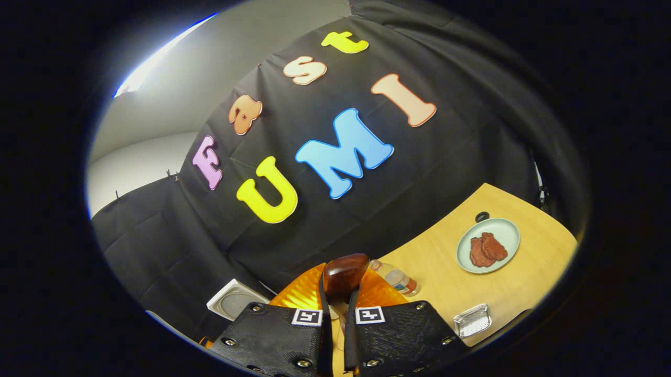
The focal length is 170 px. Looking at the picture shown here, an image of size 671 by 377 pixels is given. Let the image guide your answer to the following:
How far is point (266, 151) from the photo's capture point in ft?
2.471

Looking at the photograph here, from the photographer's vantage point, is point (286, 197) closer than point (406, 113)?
No

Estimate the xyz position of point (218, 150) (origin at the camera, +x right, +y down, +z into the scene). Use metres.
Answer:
(-0.690, -0.272, 0.787)

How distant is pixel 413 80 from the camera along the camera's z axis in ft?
1.759

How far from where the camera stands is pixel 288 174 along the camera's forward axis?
2.499ft

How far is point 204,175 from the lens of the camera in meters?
0.811

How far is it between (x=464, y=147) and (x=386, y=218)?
509 millimetres

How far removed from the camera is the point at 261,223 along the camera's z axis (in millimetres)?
832

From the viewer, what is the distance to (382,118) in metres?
0.628

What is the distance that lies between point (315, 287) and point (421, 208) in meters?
0.705

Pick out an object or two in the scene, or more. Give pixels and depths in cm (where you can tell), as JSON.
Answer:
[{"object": "small bottle", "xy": [401, 281], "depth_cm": 36.0}, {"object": "small clear tray", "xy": [472, 320]}]

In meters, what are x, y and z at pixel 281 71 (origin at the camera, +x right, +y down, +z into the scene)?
(-0.293, -0.726, 0.644)

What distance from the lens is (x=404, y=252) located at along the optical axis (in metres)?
0.605

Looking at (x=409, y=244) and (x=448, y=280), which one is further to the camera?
(x=409, y=244)

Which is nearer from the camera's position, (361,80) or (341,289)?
(341,289)

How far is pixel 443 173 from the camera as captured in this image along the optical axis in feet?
2.012

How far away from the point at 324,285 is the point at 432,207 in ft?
2.366

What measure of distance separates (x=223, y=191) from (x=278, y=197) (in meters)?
0.371
